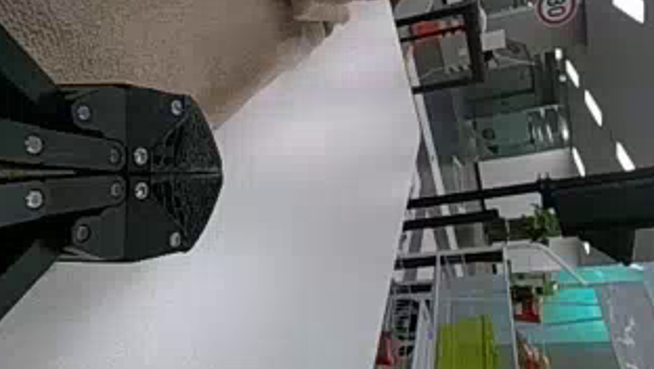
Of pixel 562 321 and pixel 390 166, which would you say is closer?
pixel 390 166

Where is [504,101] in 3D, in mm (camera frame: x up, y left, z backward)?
(1367, -2924, -7206)

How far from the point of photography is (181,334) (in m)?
0.26

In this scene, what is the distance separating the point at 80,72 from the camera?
216mm

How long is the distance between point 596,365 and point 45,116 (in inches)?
98.01

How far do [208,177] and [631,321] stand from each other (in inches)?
77.18

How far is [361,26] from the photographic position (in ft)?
2.22

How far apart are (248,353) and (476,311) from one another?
6.501 feet

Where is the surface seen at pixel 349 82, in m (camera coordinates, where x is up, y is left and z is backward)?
(0.131, -0.029, -0.583)

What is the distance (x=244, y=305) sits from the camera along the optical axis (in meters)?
0.31

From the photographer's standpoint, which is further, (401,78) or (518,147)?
(518,147)

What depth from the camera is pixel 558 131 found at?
278.27 inches

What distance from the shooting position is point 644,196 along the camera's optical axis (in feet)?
6.24

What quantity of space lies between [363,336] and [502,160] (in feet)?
25.23

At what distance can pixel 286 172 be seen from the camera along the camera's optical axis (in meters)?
0.39

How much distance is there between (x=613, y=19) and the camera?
5.00 meters

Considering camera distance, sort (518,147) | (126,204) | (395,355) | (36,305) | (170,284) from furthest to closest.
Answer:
(518,147) → (395,355) → (170,284) → (36,305) → (126,204)

